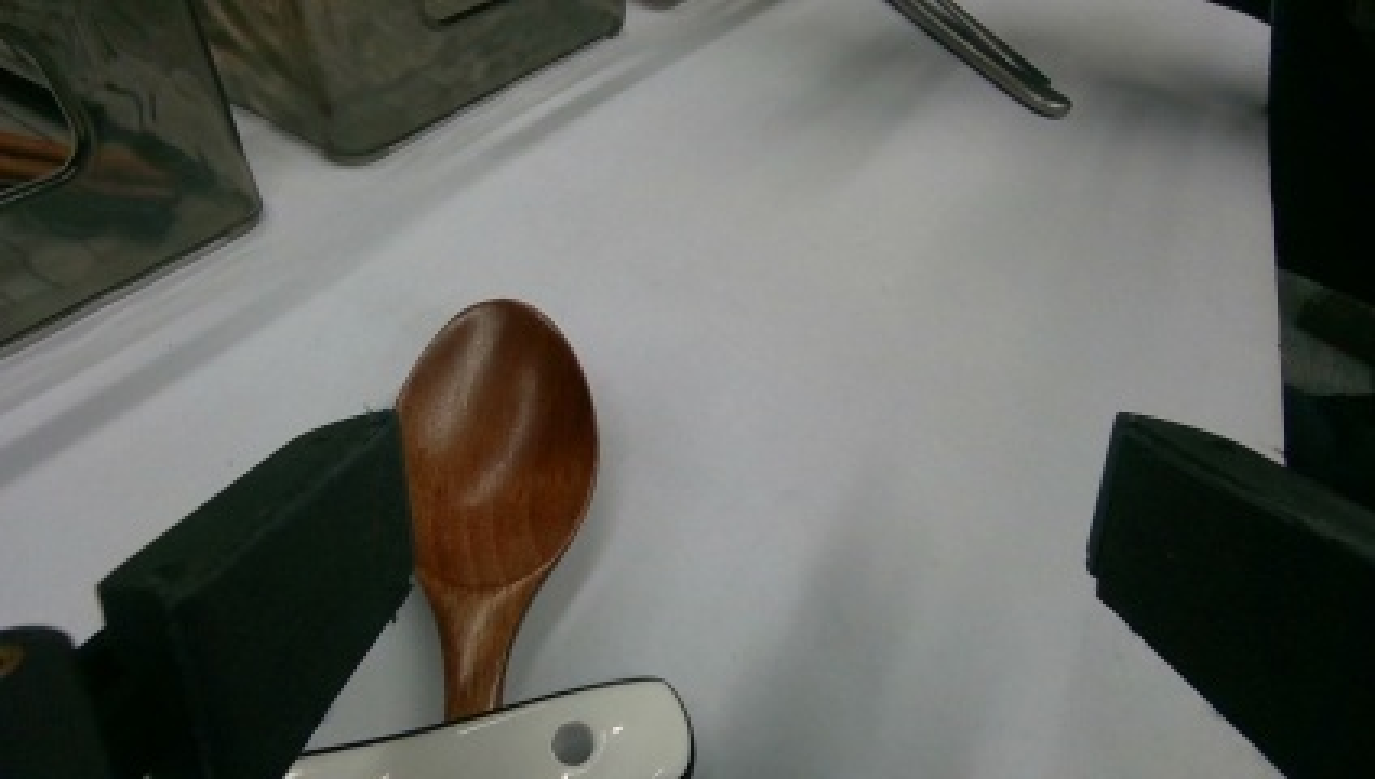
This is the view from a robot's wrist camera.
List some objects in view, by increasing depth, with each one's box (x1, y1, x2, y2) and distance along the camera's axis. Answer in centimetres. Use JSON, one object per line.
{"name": "brown wooden spoon", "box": [396, 299, 600, 721], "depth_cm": 14.5}
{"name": "transparent gray plastic bin", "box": [0, 0, 259, 344], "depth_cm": 15.5}
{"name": "transparent gray plastic bin", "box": [195, 0, 626, 162], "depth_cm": 19.7}
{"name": "metal tongs", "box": [889, 0, 1070, 117], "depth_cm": 31.9}

